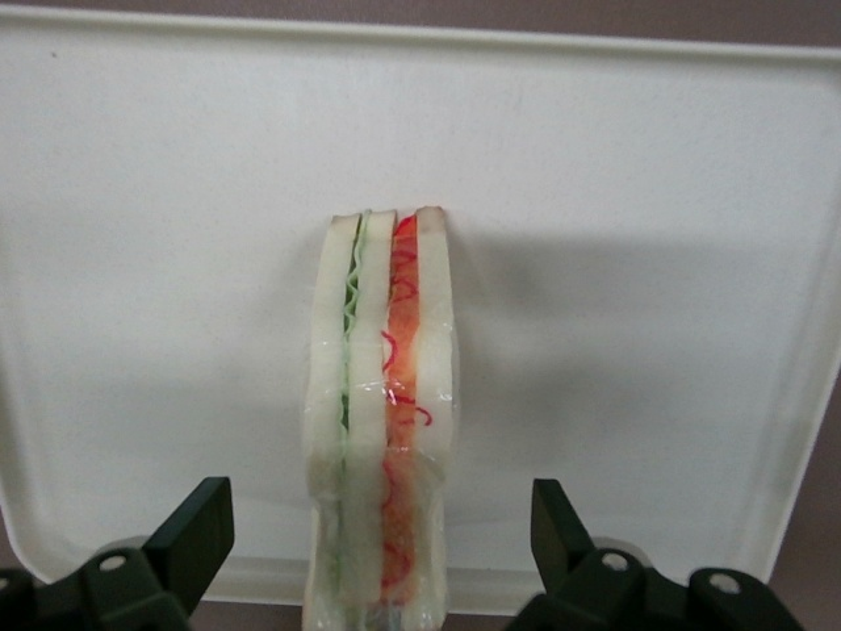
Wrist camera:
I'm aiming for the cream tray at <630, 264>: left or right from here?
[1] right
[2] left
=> 1
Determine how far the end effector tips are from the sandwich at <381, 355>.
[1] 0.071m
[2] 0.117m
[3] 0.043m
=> 3
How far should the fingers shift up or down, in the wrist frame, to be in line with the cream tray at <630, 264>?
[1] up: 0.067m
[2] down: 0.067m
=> 1
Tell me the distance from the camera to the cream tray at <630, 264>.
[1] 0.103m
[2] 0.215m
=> 2
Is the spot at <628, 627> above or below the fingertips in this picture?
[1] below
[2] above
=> 1
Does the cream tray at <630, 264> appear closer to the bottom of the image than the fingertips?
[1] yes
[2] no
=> 2
